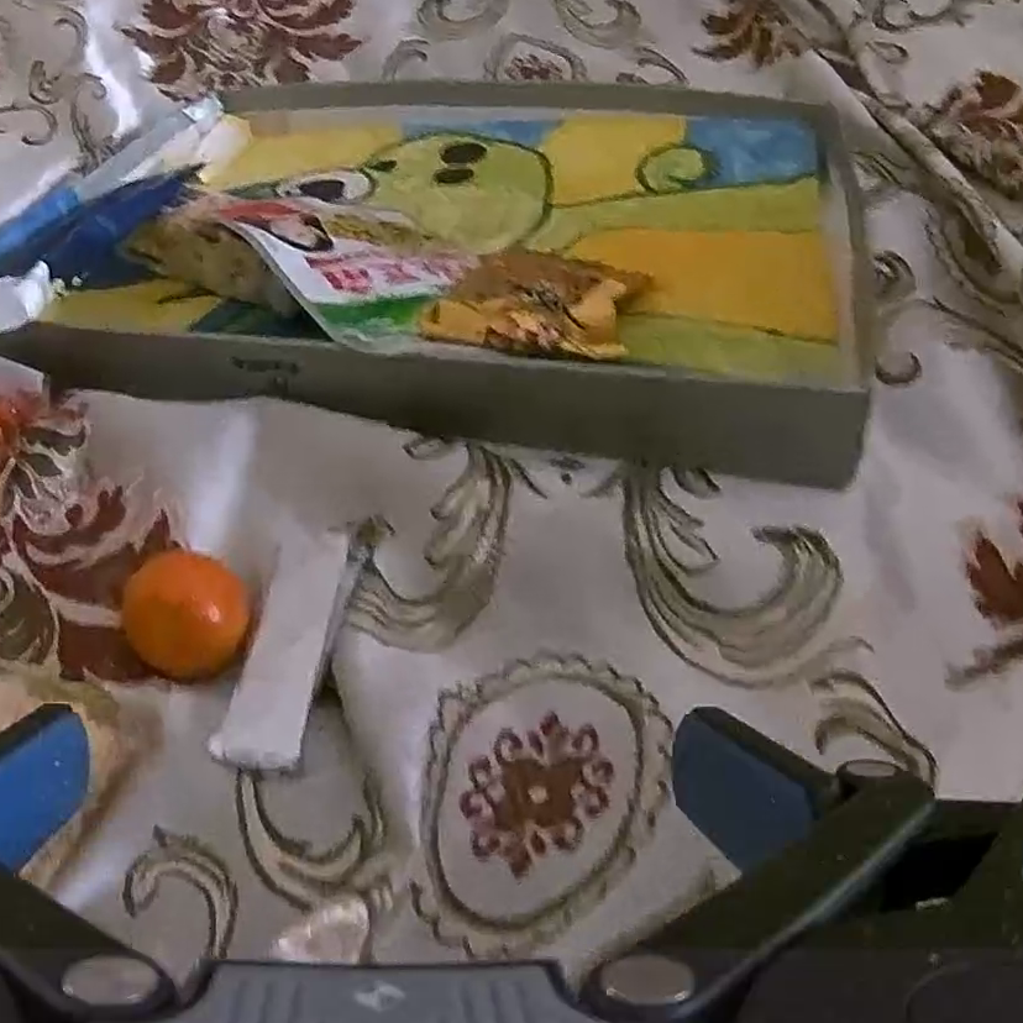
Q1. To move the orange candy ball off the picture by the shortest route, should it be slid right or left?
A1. left

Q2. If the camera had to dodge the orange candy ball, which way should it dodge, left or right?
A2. right

